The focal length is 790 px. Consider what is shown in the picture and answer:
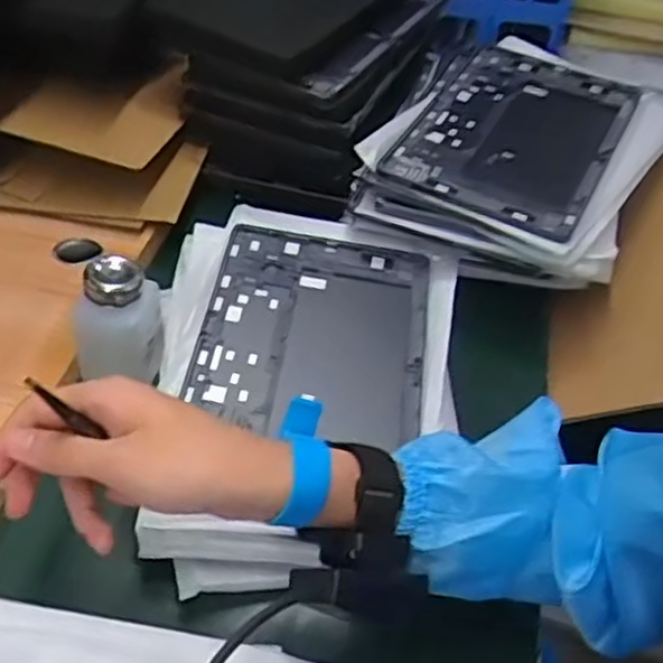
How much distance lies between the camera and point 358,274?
2.140 ft

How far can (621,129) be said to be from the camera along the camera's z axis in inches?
28.14

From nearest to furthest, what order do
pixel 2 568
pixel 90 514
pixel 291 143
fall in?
1. pixel 90 514
2. pixel 2 568
3. pixel 291 143

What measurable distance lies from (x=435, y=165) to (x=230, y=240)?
0.18 m

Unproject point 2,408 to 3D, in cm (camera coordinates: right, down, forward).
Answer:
(-23.3, 5.4, 55.7)

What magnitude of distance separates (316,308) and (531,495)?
0.854ft

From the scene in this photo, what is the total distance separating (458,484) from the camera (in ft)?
1.34

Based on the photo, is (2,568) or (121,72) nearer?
(2,568)

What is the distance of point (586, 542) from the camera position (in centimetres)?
43.0

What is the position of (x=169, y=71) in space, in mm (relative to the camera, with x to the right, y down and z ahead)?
(-145, -233, 708)

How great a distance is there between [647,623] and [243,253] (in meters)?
0.40

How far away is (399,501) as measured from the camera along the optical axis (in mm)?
405

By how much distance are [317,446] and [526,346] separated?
35.2cm

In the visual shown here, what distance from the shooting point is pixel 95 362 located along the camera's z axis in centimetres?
57.9

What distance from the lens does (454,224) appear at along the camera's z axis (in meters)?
0.64

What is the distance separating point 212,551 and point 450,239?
12.12 inches

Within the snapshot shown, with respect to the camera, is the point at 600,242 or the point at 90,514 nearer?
the point at 90,514

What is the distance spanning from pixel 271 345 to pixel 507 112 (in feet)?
1.06

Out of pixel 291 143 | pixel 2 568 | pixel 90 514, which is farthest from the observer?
pixel 291 143

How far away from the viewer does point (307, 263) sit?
650 mm

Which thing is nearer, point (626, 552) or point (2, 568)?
point (626, 552)

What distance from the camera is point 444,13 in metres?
0.83

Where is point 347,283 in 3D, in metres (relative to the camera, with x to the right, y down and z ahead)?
(0.013, -0.039, 0.645)
